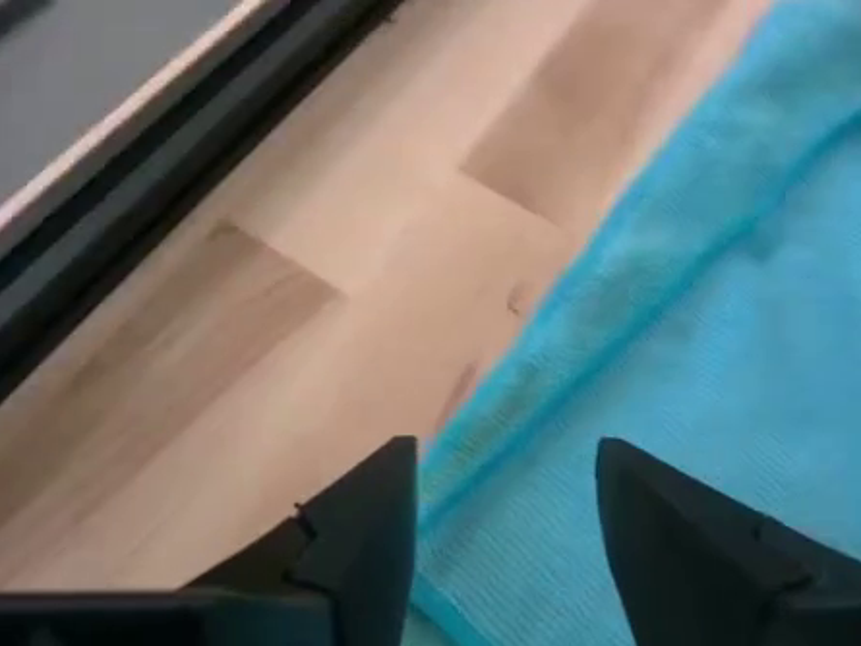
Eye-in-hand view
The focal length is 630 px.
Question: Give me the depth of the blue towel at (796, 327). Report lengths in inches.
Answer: 7.3 in.

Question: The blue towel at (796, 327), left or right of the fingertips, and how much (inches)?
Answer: Right: 3.6 in.

